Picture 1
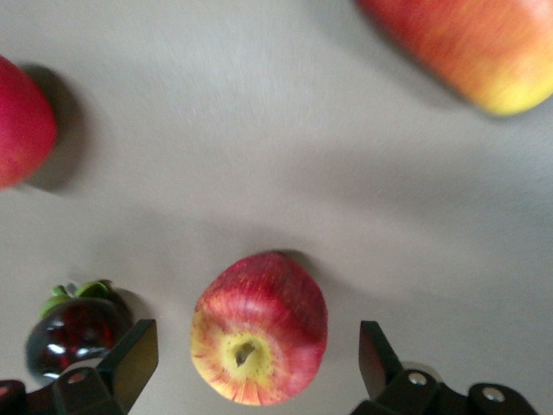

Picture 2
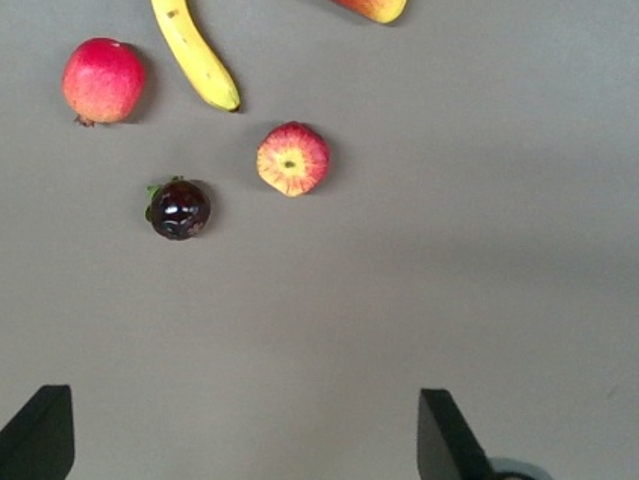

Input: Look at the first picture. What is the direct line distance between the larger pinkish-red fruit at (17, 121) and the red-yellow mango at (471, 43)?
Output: I'd say 8.5 in.
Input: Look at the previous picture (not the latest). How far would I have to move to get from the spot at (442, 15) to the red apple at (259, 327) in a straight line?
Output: Around 5.7 in, point to point.
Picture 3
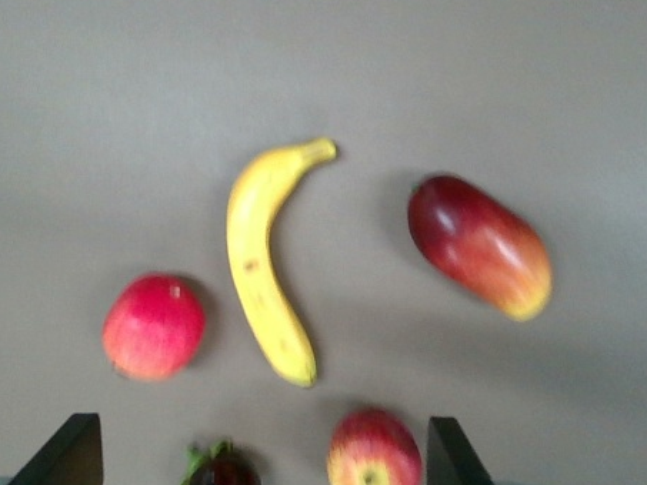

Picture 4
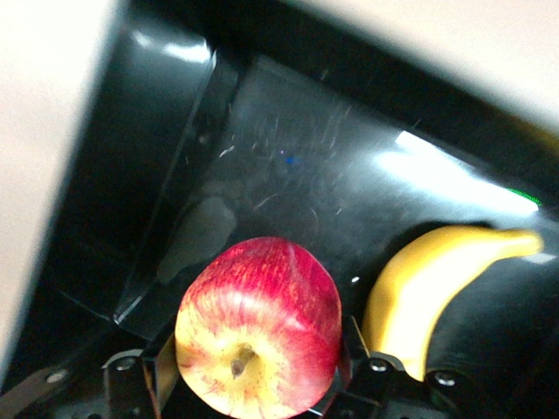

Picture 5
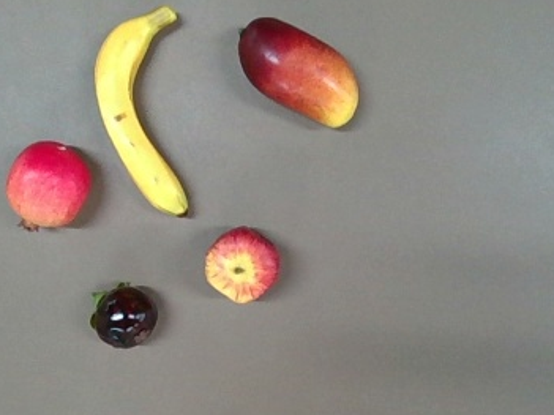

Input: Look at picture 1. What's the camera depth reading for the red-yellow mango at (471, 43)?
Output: Looks like 5.1 in.
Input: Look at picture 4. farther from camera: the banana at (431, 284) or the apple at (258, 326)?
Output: I think the banana.
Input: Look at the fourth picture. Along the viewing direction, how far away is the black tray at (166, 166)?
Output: Roughly 8.9 in from the viewpoint.
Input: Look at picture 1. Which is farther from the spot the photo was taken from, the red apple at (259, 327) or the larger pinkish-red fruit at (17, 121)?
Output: The larger pinkish-red fruit is further away.
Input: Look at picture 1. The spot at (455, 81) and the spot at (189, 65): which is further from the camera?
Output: The spot at (189, 65), I'd say.
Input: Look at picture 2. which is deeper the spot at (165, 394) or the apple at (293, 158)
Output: the spot at (165, 394)
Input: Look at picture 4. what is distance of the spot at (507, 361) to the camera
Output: The camera is 9.7 in from the spot at (507, 361).
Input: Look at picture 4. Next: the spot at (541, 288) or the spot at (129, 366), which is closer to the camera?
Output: The closer one is the spot at (129, 366).
